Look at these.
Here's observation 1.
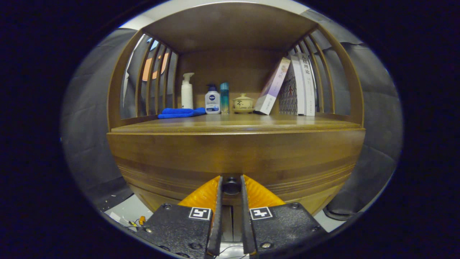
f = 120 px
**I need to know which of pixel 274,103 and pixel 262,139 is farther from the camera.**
Pixel 274,103

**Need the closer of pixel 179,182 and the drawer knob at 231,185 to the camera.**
The drawer knob at 231,185

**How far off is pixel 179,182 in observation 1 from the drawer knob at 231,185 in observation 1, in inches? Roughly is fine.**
3 inches

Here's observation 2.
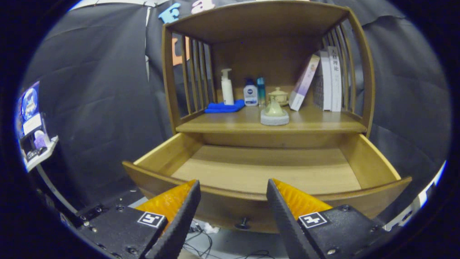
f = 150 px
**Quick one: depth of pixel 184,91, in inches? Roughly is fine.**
41 inches

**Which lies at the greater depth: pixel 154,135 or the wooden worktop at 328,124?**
Pixel 154,135

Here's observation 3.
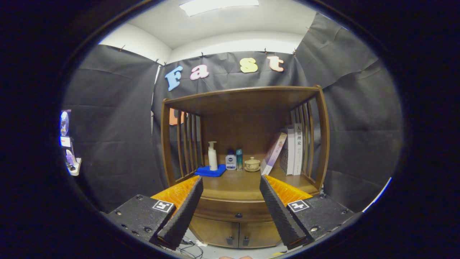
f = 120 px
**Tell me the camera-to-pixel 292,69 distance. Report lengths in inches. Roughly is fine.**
39 inches

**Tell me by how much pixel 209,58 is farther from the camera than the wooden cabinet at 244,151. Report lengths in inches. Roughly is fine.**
19 inches

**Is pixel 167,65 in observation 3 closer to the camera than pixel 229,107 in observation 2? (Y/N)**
N

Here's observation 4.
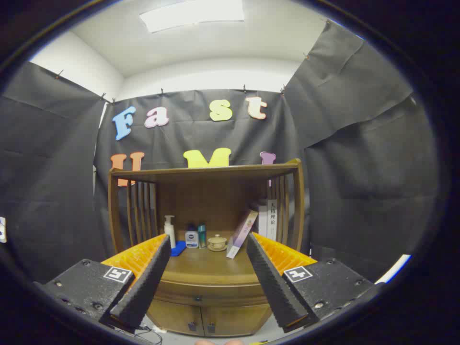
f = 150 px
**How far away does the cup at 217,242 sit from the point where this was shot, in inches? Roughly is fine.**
23 inches

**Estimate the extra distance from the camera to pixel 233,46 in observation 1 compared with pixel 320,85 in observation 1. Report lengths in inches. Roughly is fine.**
5 inches

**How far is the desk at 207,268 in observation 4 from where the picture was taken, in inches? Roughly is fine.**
17 inches

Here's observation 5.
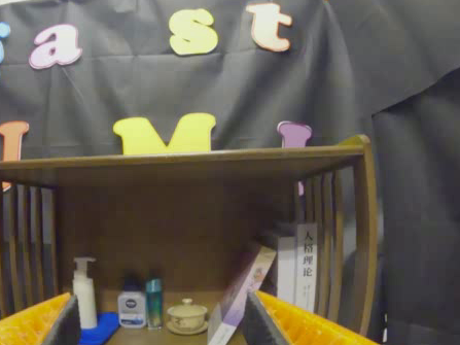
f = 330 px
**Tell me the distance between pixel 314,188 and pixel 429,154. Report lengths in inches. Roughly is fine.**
21 inches

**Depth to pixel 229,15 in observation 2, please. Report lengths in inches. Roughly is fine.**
12 inches

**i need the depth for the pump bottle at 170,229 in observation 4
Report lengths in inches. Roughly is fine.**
24 inches

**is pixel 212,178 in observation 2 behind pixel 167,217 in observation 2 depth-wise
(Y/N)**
Y

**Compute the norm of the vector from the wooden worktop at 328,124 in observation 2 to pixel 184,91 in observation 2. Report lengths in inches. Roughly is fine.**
39 inches

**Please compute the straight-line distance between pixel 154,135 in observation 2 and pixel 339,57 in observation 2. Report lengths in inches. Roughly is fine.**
54 inches

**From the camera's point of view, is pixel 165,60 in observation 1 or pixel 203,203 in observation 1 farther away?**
Pixel 165,60 in observation 1

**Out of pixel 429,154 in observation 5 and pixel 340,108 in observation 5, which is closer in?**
Pixel 429,154 in observation 5

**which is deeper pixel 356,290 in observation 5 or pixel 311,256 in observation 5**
Pixel 311,256 in observation 5

